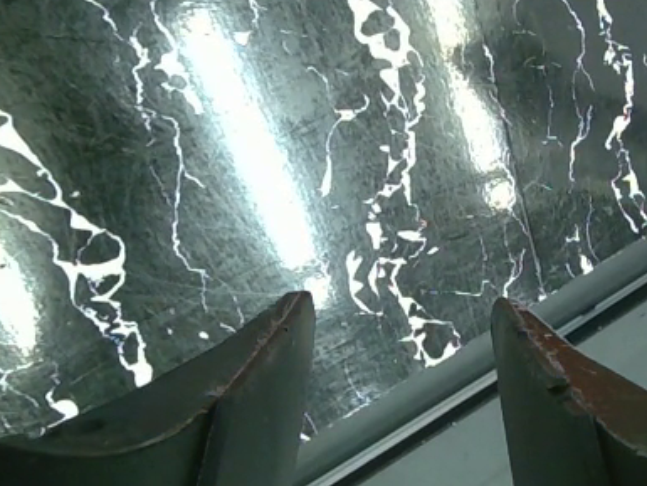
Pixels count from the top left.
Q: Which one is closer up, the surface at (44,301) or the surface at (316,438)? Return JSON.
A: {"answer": "surface at (44,301)"}
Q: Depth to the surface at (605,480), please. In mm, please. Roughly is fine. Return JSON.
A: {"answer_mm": 65}
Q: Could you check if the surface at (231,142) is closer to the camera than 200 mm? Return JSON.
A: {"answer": false}
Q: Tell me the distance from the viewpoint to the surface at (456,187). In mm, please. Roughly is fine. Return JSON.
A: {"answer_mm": 334}
